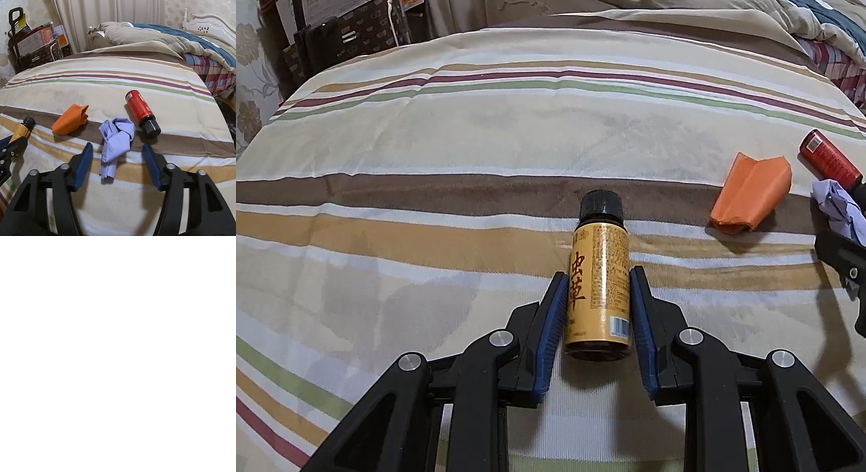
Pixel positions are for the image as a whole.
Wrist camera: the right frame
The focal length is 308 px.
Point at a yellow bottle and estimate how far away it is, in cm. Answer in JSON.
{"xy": [600, 283], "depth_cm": 10.6}
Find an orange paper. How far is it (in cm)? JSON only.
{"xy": [752, 191], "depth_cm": 14.3}
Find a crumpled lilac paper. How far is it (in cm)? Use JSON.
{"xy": [842, 208], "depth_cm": 13.5}
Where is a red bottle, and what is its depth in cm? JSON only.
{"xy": [832, 161], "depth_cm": 16.8}
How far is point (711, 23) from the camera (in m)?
0.319
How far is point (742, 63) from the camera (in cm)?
28.7
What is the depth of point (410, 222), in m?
0.141
